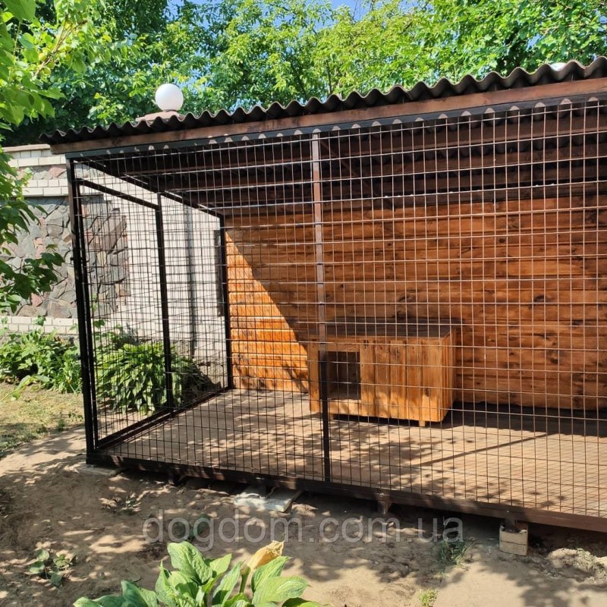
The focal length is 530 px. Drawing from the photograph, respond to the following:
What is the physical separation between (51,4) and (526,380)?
44.0 ft

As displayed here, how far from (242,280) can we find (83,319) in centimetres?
272

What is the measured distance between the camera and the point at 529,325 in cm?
563

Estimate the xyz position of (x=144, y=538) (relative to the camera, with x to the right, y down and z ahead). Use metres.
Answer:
(-1.04, 1.53, 3.47)

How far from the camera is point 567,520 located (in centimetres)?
311

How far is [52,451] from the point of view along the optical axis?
497 centimetres

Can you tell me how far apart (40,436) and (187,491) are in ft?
7.28

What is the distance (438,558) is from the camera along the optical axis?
3.21m

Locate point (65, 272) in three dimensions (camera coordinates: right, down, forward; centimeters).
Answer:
(-367, -49, 820)

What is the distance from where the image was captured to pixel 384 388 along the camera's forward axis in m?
5.35

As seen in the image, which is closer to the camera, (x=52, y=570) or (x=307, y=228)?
(x=52, y=570)

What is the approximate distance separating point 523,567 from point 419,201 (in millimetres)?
3942

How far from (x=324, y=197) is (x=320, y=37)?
1017cm

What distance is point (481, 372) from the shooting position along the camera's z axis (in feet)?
19.5

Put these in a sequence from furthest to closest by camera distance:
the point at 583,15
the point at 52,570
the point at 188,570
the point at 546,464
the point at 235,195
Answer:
the point at 583,15, the point at 235,195, the point at 546,464, the point at 52,570, the point at 188,570

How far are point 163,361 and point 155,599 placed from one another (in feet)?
14.1

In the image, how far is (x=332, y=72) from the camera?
46.5 ft

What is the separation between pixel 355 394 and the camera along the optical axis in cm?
590

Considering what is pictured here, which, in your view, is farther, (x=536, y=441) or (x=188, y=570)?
(x=536, y=441)

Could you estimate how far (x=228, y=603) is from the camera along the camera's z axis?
7.14 feet

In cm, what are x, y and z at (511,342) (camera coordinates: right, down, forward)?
(228, 43, 583)

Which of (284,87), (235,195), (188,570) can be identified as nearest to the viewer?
(188,570)

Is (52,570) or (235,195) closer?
(52,570)
